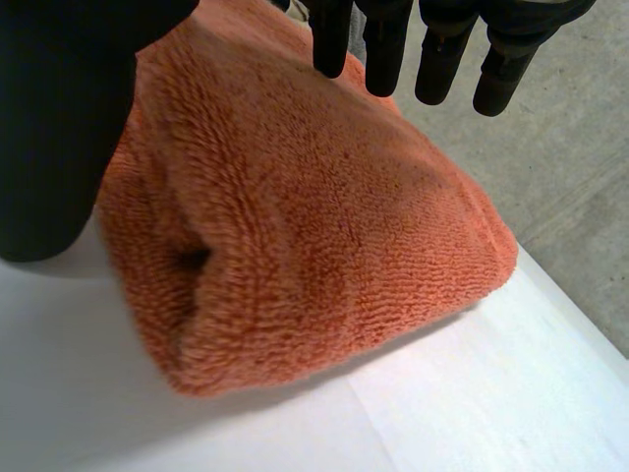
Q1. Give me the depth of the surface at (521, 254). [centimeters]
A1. 52.9

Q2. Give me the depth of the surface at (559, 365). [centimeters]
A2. 27.7

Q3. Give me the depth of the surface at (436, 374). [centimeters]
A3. 16.5

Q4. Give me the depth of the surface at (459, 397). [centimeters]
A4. 16.2

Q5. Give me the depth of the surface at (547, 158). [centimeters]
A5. 57.4

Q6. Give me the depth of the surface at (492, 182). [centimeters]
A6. 62.4

